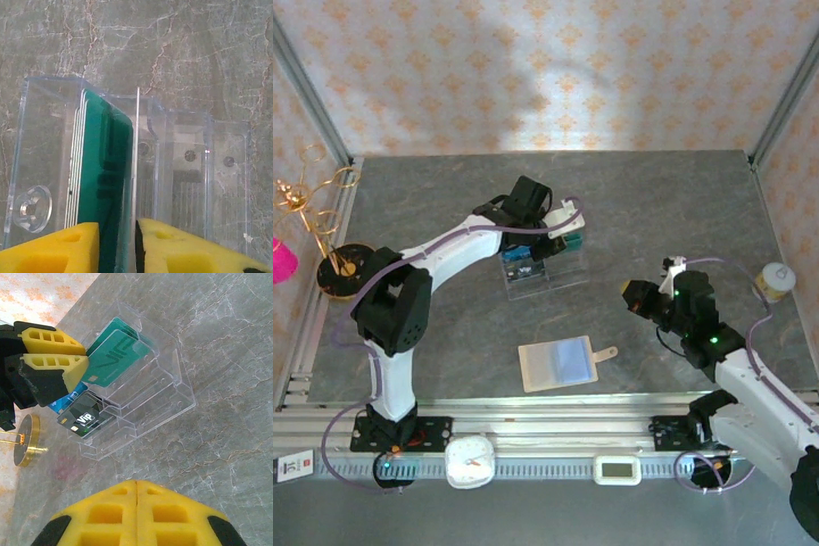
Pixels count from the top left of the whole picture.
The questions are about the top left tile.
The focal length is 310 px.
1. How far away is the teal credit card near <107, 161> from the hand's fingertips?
3.3 cm.
